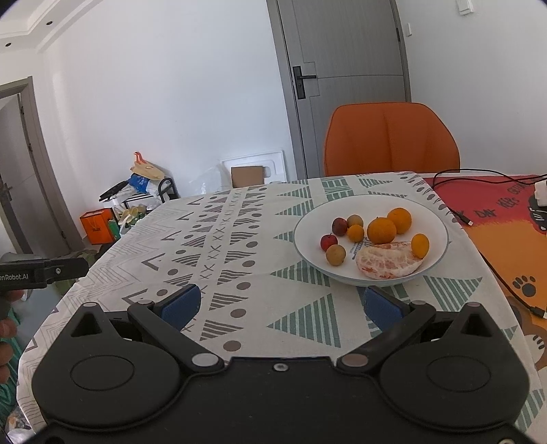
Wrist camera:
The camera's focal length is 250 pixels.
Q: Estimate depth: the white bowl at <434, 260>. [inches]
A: approx. 9.6 inches
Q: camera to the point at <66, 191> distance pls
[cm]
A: approx. 192.5 centimetres
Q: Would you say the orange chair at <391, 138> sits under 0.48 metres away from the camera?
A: no
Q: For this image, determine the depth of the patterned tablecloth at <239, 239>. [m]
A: approx. 0.421 metres
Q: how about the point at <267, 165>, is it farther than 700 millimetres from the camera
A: yes
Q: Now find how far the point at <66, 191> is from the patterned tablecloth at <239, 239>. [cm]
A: approx. 265.3 centimetres
